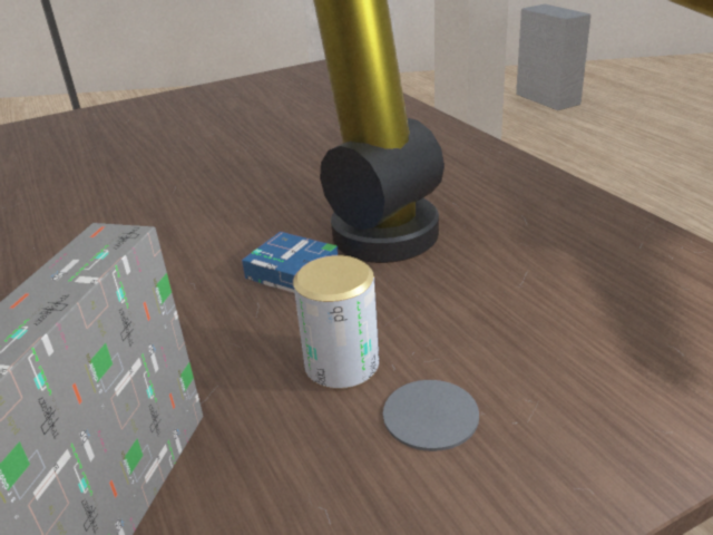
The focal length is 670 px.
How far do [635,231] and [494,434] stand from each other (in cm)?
41.2

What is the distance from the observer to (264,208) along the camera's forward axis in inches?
38.93

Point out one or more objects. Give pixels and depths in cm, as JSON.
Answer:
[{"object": "coaster", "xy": [431, 415], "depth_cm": 60.7}, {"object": "box", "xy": [283, 260], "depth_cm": 80.7}, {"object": "can", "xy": [338, 321], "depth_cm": 60.3}]

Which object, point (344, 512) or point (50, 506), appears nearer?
point (50, 506)

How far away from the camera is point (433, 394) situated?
630 mm

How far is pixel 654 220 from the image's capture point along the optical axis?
88.6 centimetres

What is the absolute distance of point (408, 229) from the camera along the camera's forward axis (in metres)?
0.84

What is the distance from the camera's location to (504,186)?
39.35 inches

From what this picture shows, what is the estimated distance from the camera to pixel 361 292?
0.60 metres

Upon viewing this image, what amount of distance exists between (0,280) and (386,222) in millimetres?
499

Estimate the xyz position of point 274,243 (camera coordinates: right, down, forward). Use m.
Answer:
(-0.102, -0.030, 0.843)

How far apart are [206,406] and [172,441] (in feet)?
0.23

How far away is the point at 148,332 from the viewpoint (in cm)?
52.6

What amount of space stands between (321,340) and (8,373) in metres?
0.29

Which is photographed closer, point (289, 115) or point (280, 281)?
point (280, 281)

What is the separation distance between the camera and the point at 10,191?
3.624ft

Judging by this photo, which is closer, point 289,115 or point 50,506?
point 50,506

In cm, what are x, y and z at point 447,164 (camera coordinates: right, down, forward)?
(14.6, -16.5, 108.1)
